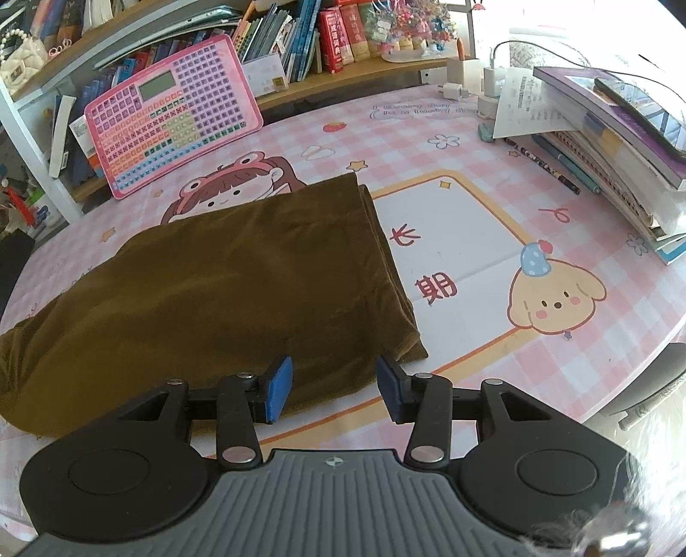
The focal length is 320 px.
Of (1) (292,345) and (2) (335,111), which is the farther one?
(2) (335,111)

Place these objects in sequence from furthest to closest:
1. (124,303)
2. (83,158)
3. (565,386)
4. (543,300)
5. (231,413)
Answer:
(83,158)
(124,303)
(543,300)
(565,386)
(231,413)

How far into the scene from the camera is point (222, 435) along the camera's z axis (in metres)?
0.06

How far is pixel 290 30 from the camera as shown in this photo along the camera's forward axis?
47.3 cm

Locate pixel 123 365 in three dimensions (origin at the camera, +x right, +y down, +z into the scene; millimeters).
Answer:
(-190, 72, 240)

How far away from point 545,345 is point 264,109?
56.9 centimetres

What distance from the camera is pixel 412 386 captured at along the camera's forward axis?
97 mm

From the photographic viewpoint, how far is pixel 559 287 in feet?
0.70

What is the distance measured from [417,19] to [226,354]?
676 mm

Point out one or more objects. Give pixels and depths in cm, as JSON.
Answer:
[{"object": "leaning pink keypad toy", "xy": [172, 116], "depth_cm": 46.5}, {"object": "pink checked cartoon cloth", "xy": [450, 112], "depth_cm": 43.1}, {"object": "pink checked worktop", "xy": [472, 142], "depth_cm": 36.4}]

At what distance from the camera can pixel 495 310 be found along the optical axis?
215mm

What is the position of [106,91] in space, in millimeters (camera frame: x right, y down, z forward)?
(-426, -366, 407)

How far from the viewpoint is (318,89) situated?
0.53 meters

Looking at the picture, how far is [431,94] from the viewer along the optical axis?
0.49 m

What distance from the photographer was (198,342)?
24.0cm

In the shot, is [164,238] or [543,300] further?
[164,238]

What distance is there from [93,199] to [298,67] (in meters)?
0.52

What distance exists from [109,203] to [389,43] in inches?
25.39
